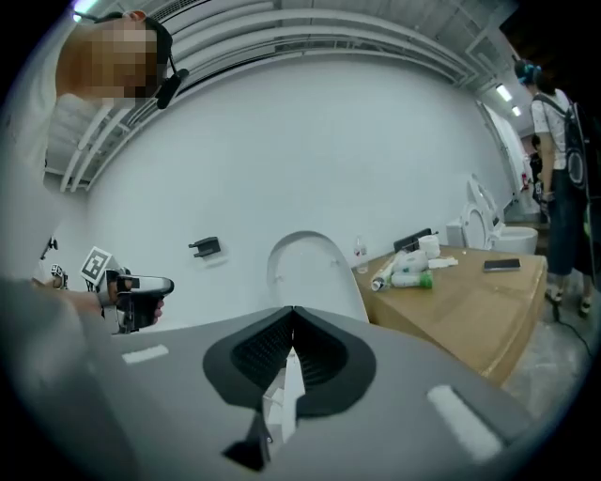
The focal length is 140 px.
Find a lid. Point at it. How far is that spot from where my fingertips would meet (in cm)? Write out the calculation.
Where the fingertips would meet: pixel (289, 305), depth: about 10.7 cm
Lid: pixel (315, 272), depth: about 59.2 cm
Forward = object depth - fingertip depth = 59.2 - 10.7 = 48.5 cm
Right of the fingertips: about 7.9 cm
Down from the fingertips: about 9.4 cm
Straight-line distance = sqrt(forward^2 + right^2 + down^2) = sqrt(48.5^2 + 7.9^2 + 9.4^2) = 50.0 cm
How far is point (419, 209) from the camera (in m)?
0.827
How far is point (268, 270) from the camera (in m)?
0.594
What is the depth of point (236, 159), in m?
0.817
